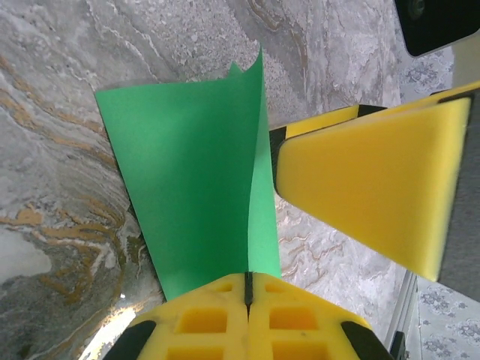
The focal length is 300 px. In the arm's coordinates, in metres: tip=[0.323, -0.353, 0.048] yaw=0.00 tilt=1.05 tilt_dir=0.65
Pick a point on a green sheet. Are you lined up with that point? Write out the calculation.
Green sheet: at (190, 142)
Going straight down, the gripper lands at: (187, 279)
Error right in the picture ≈ -0.003 m
Error up in the picture ≈ 0.051 m
Picture right, in the arm's axes = (cos(yaw), sin(yaw)) = (cos(0.00), sin(0.00)) = (1.000, 0.000)
Picture up, in the arm's axes = (-sin(yaw), cos(yaw)) = (0.000, 1.000)
Move = error right × picture right + error up × picture up = -0.003 × (1.000, 0.000) + 0.051 × (0.000, 1.000) = (-0.003, 0.051) m
Goal = tip + move = (0.323, -0.353) + (-0.003, 0.051) = (0.320, -0.302) m
Distance to move = √((-0.003)² + 0.051²) = 0.051 m
Lined up (within 0.02 m)? 0.051 ≥ 0.02, so no
